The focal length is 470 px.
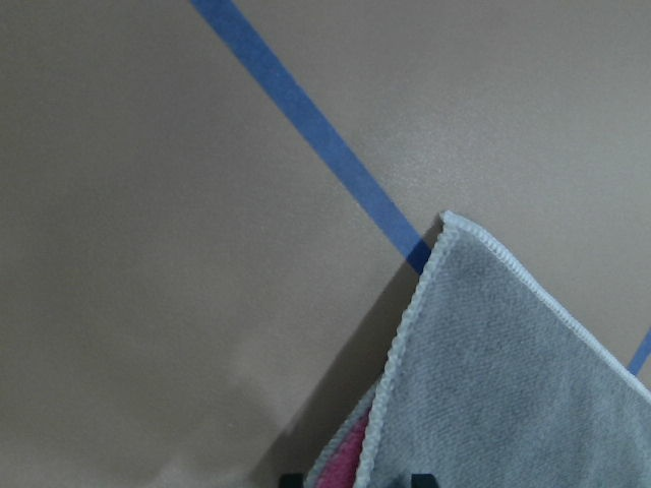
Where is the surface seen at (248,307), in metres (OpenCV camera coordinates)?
(-0.024, 0.020, 0.151)

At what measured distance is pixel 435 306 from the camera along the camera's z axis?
17.7 centimetres

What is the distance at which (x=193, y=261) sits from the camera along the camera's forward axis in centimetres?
14.2

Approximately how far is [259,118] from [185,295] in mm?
59

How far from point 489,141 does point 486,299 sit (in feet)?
0.203

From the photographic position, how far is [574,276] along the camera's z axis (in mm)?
211

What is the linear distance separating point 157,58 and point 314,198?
0.062 metres

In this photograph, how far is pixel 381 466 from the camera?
16.7cm

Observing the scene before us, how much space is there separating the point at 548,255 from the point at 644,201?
0.228ft

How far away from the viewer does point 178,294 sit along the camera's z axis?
5.56 inches

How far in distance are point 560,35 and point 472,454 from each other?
6.94 inches

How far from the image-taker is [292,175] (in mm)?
153

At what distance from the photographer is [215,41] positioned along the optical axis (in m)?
0.139

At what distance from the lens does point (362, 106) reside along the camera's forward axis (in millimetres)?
161

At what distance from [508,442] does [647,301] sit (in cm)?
11.0

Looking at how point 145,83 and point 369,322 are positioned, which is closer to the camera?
point 145,83

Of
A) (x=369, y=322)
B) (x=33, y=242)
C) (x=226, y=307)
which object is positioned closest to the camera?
(x=33, y=242)

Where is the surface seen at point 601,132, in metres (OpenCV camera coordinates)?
(0.124, -0.051, 0.212)

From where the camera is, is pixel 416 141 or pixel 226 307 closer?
pixel 226 307

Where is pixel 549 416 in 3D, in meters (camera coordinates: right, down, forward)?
(0.097, 0.074, 0.204)

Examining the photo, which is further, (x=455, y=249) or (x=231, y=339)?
(x=455, y=249)

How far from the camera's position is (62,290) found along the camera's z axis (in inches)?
5.05

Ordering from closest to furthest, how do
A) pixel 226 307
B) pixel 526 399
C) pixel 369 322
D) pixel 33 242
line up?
pixel 33 242, pixel 226 307, pixel 369 322, pixel 526 399
